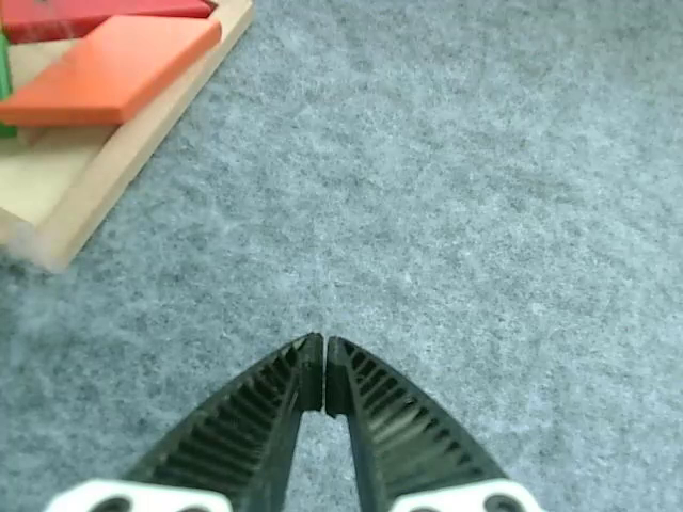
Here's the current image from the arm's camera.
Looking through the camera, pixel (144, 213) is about 15.7 centimeters away.
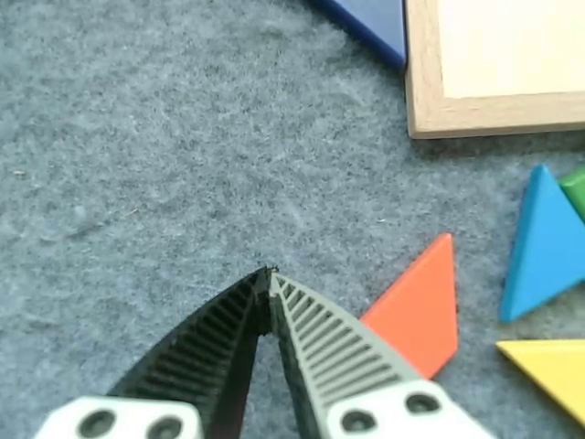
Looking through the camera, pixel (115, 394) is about 7.8 centimeters away.
